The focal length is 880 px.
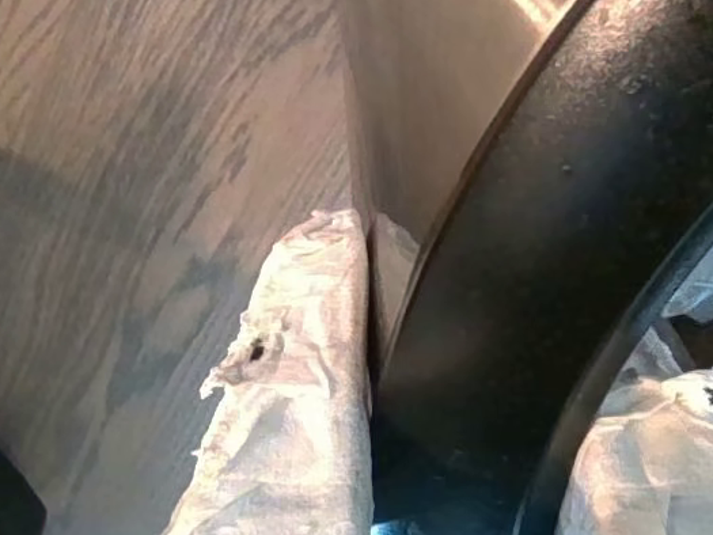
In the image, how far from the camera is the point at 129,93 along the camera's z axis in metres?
0.40

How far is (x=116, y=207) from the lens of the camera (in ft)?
1.40

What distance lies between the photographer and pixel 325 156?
41.7 centimetres

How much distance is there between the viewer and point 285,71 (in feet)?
1.29

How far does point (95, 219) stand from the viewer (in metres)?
0.43

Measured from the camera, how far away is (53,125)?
0.40 metres

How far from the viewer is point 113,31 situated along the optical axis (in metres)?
0.38

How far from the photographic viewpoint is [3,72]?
15.37 inches
